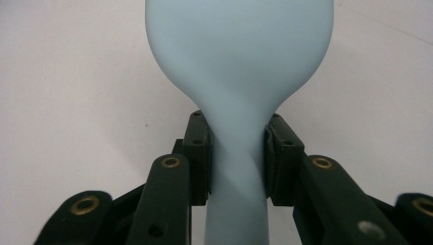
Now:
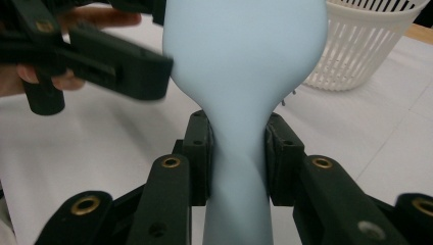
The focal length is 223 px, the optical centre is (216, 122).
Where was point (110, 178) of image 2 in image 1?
[23, 116]
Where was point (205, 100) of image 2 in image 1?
moved
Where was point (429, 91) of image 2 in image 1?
out of view
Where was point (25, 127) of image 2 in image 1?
out of view
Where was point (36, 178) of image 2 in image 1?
out of view
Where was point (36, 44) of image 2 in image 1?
moved
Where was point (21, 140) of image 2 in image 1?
out of view
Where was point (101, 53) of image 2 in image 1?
moved
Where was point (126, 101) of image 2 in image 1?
[34, 36]
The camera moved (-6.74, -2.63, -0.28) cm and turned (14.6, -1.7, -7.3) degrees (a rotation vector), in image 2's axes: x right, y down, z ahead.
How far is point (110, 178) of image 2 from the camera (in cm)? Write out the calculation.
In image 1: (23, 116)
Lens distortion: small
Corrected for the turn = (23, 116) rotated by (-14.6, 1.7, 7.3) degrees = (31, 149)
Parallax in x = 31 - 110 = -79 px
Pixels from centre = 31 - 216 = -185 px
Depth = (focal length * move right - pixels from centre * move ahead) / parallax = (223 * (-6.74) - (-185) * (-0.28)) / (-79) = (-1503.02 - 51.8) / (-79) = -1554.82 / (-79) = 19.7 cm
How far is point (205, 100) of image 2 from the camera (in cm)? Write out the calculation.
In image 1: it moved, so can't triangulate
Estimated depth ~ 8.7 cm
